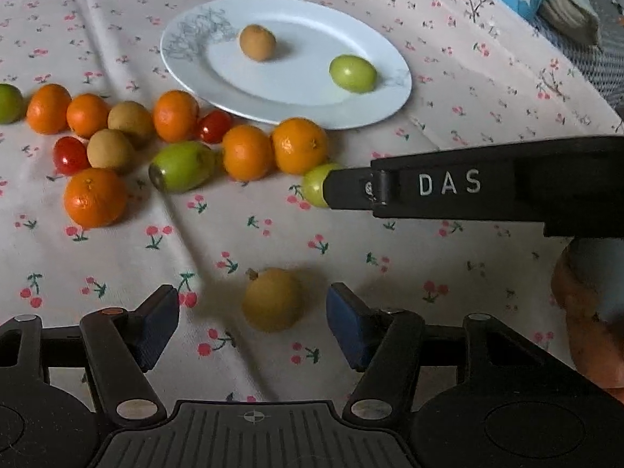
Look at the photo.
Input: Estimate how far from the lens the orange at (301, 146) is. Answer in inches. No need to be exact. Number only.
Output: 8
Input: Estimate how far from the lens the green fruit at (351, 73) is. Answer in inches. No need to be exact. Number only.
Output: 11
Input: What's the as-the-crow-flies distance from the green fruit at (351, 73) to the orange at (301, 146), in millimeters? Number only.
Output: 98
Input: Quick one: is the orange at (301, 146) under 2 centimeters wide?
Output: no
